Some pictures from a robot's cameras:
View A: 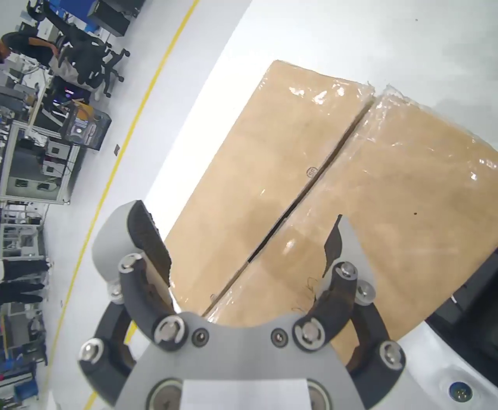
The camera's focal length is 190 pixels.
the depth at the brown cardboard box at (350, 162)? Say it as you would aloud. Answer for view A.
Fifteen centimetres
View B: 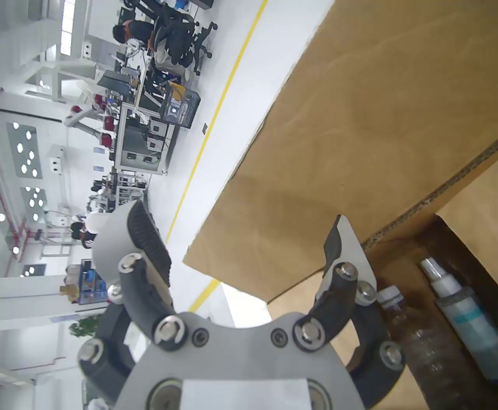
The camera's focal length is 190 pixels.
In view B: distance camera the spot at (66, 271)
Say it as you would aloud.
Four hundred forty-two centimetres
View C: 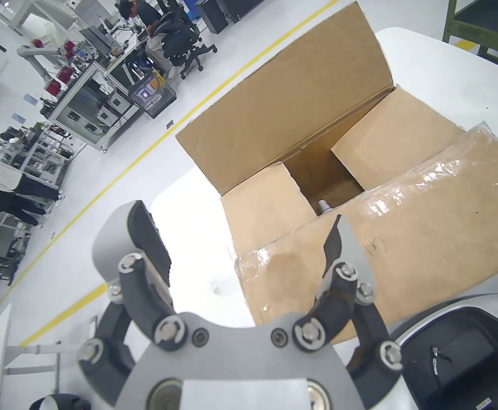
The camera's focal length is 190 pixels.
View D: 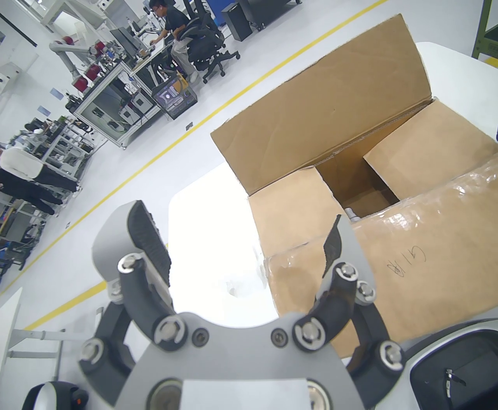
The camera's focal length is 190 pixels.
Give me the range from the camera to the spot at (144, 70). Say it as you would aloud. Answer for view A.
One hundred ninety-seven centimetres
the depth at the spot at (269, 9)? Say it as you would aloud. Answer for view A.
Forty-one centimetres
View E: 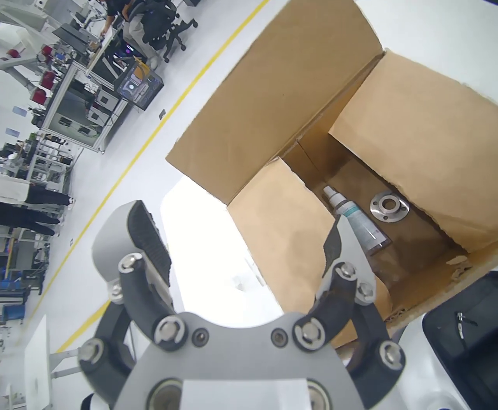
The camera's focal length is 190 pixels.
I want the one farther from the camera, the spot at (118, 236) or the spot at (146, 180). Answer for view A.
The spot at (146, 180)
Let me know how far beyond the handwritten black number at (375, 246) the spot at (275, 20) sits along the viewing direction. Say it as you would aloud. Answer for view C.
One hundred ninety-four centimetres
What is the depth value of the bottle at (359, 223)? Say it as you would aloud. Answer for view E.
Thirty centimetres
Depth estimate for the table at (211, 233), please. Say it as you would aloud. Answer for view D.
Fifty-five centimetres
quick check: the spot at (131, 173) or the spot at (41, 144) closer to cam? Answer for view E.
The spot at (131, 173)
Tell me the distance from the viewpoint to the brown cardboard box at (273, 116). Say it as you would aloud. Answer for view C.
Twenty-nine centimetres
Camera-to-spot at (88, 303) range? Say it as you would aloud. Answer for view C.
One hundred seventy centimetres
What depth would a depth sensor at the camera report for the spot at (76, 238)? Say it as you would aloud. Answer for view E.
Two hundred ninety-five centimetres
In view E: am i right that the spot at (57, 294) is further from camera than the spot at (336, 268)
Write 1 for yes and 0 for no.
1
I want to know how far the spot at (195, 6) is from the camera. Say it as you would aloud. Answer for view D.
Two hundred thirteen centimetres
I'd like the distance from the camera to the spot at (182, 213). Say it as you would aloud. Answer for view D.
Sixty-six centimetres
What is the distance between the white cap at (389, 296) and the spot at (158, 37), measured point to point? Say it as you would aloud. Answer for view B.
Three hundred thirteen centimetres
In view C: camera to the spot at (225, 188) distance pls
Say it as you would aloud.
Thirty-three centimetres
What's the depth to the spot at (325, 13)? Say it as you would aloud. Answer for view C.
One hundred seventy-two centimetres
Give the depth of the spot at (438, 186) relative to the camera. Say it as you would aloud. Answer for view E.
Nineteen centimetres
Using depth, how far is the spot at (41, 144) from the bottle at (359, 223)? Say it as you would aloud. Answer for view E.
Five hundred eighty-seven centimetres
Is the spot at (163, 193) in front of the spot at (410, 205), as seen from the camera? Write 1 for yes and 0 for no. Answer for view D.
0
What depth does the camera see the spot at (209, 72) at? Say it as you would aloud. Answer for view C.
Two hundred thirty-seven centimetres
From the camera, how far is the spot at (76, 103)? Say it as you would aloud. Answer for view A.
Two hundred five centimetres
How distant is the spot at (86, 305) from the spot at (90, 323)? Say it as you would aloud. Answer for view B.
Fifty-four centimetres
